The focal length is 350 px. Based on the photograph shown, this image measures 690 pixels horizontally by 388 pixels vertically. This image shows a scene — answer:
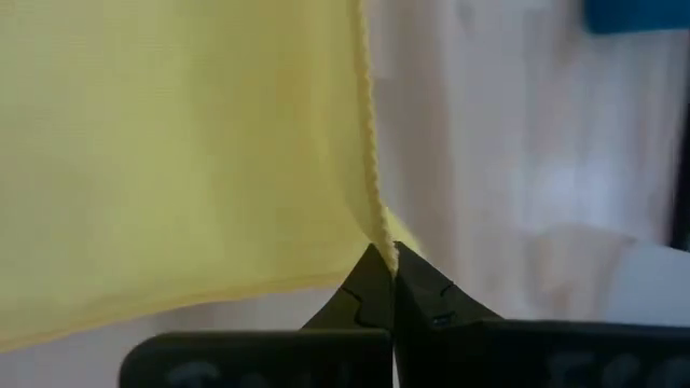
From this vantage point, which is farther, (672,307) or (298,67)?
(672,307)

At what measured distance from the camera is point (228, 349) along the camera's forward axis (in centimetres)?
3.6

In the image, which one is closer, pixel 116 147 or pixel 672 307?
pixel 116 147

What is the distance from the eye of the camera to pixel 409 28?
17.7cm

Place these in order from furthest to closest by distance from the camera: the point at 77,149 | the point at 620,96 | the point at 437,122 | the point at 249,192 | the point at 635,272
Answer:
1. the point at 635,272
2. the point at 620,96
3. the point at 437,122
4. the point at 249,192
5. the point at 77,149

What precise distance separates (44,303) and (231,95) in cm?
10.0

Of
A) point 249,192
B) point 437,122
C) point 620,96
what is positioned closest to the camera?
point 249,192

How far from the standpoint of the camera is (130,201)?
12.9 cm

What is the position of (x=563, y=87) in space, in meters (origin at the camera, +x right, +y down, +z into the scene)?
(0.152, -0.076, 0.246)

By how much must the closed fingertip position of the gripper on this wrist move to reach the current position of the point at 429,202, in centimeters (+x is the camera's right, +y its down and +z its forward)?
(3.7, -1.5, 9.5)

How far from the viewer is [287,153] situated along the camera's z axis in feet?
0.509

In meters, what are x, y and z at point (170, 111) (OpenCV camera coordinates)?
(-0.066, -0.031, 0.131)

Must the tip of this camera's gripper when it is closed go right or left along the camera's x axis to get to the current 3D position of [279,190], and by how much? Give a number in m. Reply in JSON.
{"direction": "left", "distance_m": 0.040}

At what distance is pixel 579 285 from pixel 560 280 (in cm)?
3.4

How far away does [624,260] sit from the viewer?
0.333 meters

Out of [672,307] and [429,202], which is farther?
[672,307]

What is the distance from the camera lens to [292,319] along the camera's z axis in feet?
0.566

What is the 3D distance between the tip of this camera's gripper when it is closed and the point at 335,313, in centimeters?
4.7

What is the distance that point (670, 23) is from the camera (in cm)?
20.8

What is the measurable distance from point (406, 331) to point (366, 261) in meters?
0.020

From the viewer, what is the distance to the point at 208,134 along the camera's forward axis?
139 mm

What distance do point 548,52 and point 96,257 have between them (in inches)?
10.78

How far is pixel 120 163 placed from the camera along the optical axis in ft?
0.414

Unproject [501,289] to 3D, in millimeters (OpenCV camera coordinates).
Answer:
(111, 68, 252)

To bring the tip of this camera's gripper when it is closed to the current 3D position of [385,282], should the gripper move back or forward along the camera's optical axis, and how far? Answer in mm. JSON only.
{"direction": "back", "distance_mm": 29}

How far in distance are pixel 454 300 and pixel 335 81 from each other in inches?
4.72

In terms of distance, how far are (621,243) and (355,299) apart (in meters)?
0.367
